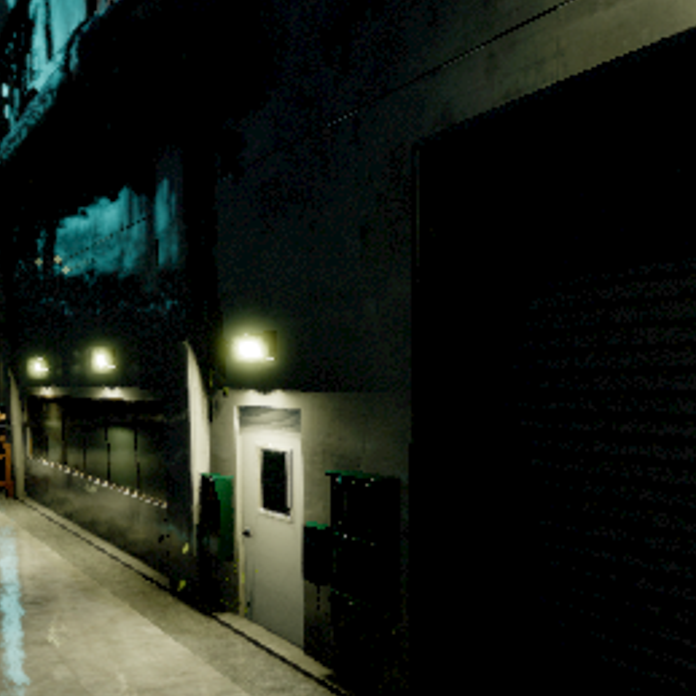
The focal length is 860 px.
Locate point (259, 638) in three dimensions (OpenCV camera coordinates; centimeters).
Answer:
(-97, 315, 894)

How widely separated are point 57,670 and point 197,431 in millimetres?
3550

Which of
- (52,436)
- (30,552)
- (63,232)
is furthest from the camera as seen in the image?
(52,436)

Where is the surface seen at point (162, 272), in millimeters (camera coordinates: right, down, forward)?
(-2411, -912, 10950)

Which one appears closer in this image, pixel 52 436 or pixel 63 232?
pixel 63 232

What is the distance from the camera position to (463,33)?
667 centimetres

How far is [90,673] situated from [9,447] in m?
13.6

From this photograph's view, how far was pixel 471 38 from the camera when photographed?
21.6ft

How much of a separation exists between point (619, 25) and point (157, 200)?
22.0 feet

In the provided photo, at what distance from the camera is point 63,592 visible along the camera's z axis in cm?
1038

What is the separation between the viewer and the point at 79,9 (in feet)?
47.0

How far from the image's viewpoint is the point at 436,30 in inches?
272

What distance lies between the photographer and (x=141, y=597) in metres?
10.7

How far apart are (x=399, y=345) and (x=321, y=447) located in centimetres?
150

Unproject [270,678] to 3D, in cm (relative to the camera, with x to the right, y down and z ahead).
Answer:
(-75, 319, 789)

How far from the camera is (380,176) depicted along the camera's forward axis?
293 inches

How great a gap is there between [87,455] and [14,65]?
28.8 feet

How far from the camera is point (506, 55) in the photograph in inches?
248

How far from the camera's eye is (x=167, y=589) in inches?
434

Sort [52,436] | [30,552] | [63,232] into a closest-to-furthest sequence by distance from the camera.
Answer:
[30,552] → [63,232] → [52,436]

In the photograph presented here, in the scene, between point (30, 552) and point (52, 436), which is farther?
point (52, 436)

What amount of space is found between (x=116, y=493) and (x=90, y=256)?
4.00 meters
